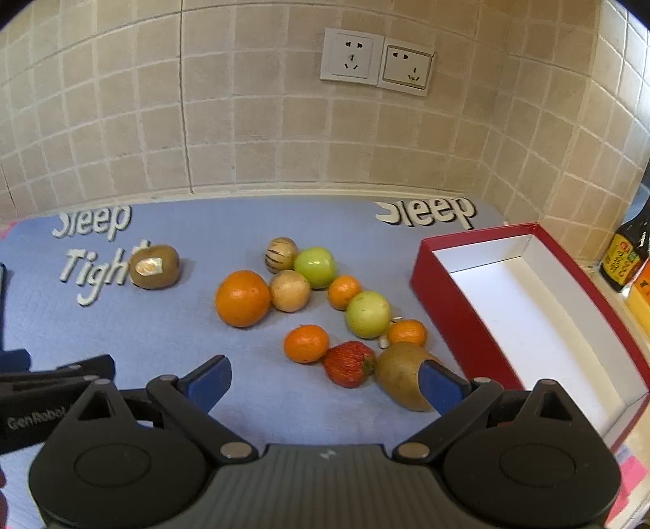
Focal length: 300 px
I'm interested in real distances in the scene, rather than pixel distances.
> If I drew a straight line from the spot at (113, 440) to the spot at (477, 105), how long would it be?
59.0 cm
> Estimate depth: the spot at (319, 366).
28.2 cm
> Answer this for the image: the spot at (283, 471) closer to the camera than the spot at (354, 104)? (Y/N)
Y
> Using depth, how far is the spot at (292, 28) from the spot at (319, 366)?
43.8 cm
